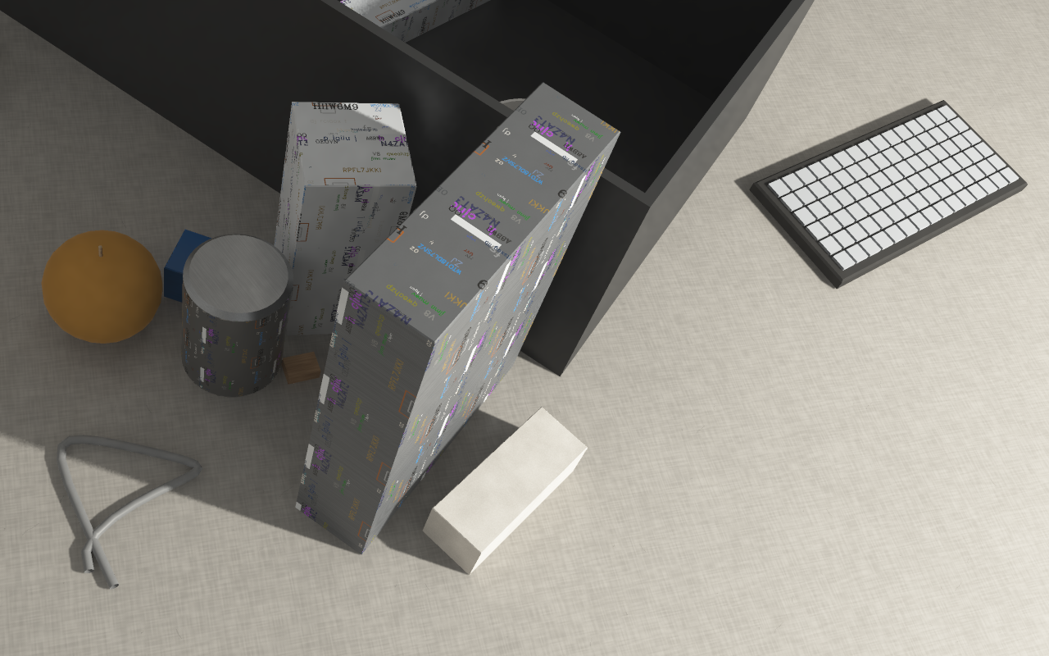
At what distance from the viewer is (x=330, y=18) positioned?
80.6 centimetres

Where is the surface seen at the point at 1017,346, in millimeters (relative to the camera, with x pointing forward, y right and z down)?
(1097, 469, 18)

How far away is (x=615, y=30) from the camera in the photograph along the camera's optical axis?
1.182 m

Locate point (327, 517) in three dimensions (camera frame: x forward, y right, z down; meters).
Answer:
(0.805, -0.138, 0.132)

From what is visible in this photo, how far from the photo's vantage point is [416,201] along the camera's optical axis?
89.0 centimetres

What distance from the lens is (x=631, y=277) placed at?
1.023m

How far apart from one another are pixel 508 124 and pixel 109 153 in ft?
1.392

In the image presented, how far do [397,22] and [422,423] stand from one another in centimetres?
50.3

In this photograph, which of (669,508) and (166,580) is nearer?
(166,580)

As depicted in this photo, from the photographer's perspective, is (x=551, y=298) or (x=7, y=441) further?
(x=551, y=298)

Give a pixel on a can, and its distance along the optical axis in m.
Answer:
(234, 314), 0.772 m

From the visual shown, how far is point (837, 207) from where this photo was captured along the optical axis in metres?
1.115

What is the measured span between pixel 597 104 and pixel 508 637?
548mm

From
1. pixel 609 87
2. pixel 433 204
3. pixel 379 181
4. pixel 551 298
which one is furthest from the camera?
pixel 609 87

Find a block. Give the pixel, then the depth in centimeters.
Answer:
[503,489], 82.9 centimeters

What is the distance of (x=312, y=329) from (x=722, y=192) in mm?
435

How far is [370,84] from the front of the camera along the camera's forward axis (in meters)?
0.830

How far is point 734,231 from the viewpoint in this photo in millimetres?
1087

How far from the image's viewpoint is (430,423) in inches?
29.06
